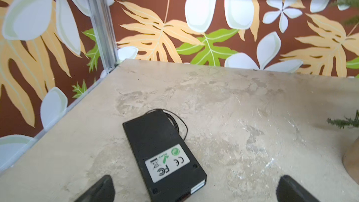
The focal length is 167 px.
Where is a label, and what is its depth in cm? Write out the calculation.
Pixel: (168, 164)
Edge pixels: (149, 172), (184, 153)
Span in the image = sqrt((184 - 149)^2 + (172 - 153)^2) = 40 px
True span: about 4.9 cm
Distance = focal length * true span / span in the image = 167 * 4.9 / 40 = 20.5 cm
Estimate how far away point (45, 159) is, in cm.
23.9
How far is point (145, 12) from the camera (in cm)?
46.4
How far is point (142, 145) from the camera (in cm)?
23.4
